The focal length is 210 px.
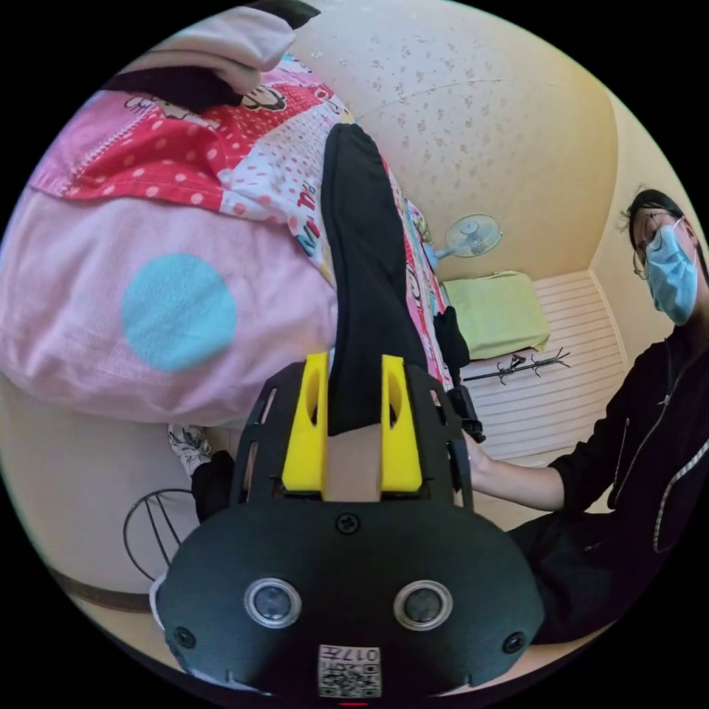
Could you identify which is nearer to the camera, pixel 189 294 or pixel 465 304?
pixel 189 294

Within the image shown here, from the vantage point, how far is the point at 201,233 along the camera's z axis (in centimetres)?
8.4

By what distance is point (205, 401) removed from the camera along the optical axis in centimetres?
11.5

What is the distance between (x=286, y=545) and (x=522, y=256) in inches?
113.58

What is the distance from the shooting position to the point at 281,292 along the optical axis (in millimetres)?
133

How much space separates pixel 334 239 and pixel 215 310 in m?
0.153

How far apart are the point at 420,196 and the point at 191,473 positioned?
2049mm

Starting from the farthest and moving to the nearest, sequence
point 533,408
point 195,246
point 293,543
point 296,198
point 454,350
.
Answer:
point 533,408, point 454,350, point 296,198, point 195,246, point 293,543

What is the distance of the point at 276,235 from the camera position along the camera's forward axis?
133 mm

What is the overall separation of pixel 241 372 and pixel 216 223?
0.093 meters

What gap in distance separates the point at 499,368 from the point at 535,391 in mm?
580

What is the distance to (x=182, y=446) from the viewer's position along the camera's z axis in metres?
0.404

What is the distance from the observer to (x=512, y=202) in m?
1.197

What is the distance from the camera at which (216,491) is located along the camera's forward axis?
1.099 ft

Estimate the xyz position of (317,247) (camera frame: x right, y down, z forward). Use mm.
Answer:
(-34, -97, 160)

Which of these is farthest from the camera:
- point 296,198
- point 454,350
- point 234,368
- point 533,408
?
point 533,408

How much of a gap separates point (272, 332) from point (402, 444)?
0.326 ft

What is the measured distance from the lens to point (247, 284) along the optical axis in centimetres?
11.1

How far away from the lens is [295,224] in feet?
0.430

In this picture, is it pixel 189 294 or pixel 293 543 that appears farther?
pixel 189 294

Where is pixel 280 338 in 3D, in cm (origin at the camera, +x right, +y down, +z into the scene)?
(-5.0, -1.5, 13.0)

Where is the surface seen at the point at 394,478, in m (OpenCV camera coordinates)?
(0.013, 0.039, 0.064)
